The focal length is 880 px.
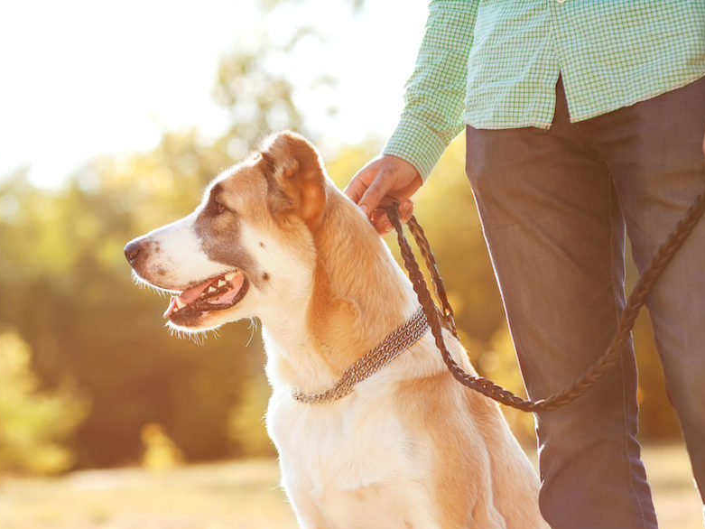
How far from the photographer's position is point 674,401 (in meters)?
2.13

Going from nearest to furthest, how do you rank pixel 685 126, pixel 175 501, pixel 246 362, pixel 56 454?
pixel 685 126 < pixel 175 501 < pixel 56 454 < pixel 246 362

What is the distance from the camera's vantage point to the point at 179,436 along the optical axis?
30.3 m

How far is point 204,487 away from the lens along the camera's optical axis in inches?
506

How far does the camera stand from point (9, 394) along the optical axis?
20075 mm

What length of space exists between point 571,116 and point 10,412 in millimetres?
19719

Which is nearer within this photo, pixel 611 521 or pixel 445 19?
pixel 611 521

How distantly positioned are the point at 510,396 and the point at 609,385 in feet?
0.86

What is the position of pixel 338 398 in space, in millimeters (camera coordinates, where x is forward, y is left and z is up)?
(2757, 43, -418)

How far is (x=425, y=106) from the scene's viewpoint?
2.84m

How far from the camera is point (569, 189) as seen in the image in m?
2.35

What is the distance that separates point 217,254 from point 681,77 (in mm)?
1628

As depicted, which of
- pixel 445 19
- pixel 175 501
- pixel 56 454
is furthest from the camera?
pixel 56 454

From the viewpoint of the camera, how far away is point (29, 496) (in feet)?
44.1

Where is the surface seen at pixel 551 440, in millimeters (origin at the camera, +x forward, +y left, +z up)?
(2431, -539, -480)

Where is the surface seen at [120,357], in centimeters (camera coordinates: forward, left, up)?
(3132, 829, -334)

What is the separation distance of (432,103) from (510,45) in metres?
0.48

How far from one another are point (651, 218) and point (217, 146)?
21.5 m

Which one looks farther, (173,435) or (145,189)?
(173,435)

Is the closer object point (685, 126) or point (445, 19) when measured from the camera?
point (685, 126)

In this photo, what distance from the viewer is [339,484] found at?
8.64ft

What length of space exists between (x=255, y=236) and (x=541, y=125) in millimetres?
1166

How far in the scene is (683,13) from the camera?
217 cm
